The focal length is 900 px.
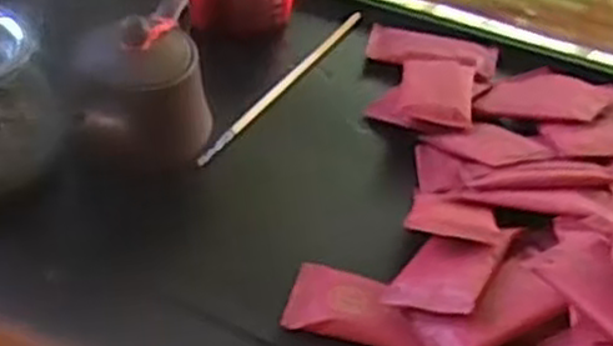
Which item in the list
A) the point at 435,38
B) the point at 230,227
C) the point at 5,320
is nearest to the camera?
the point at 5,320

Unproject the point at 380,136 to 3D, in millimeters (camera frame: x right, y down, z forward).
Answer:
(49, -24, 616)

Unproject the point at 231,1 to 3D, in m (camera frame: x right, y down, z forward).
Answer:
(-0.055, -0.123, 0.654)

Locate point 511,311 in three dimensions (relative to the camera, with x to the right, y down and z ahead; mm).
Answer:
(99, 68, 443)

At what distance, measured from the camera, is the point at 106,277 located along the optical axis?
0.499 m

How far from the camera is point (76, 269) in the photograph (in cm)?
49.7

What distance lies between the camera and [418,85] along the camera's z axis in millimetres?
617

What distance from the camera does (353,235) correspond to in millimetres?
563

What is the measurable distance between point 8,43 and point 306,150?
0.210 metres

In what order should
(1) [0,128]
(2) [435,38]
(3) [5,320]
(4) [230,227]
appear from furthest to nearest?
(2) [435,38] → (4) [230,227] → (1) [0,128] → (3) [5,320]

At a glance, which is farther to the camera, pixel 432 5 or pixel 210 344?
pixel 432 5

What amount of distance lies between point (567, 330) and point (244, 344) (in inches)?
6.43

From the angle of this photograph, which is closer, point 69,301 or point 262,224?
point 69,301

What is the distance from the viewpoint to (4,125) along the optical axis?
0.504 metres

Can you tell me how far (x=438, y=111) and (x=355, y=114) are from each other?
0.197 feet

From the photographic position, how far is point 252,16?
25.93 inches

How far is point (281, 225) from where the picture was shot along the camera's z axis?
1.855ft

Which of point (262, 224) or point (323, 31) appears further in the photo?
point (323, 31)

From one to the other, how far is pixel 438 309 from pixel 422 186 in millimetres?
125

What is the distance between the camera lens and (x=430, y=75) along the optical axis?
628 millimetres

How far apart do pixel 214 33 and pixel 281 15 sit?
5.1 centimetres

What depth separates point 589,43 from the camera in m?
0.714

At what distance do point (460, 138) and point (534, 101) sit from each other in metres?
0.059
